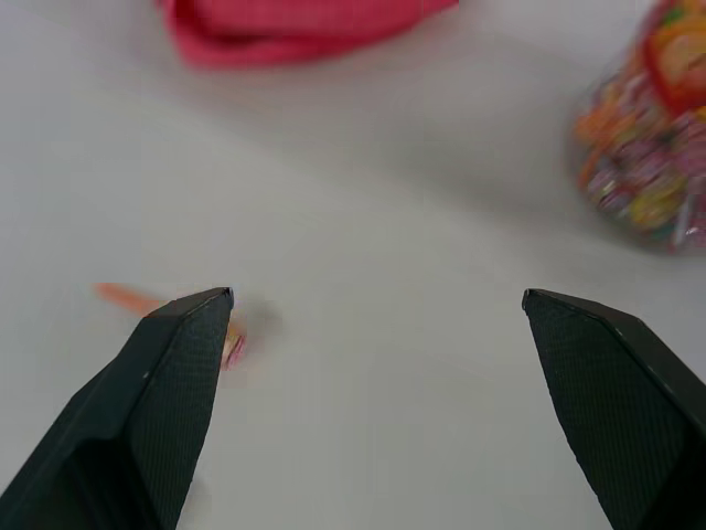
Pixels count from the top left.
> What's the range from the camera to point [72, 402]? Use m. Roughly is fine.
0.06
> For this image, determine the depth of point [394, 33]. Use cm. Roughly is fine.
31
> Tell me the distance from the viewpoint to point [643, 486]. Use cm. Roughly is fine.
6
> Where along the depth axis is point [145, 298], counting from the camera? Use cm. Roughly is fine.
23
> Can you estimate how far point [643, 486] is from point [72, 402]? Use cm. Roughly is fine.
8
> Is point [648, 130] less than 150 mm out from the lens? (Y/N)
N
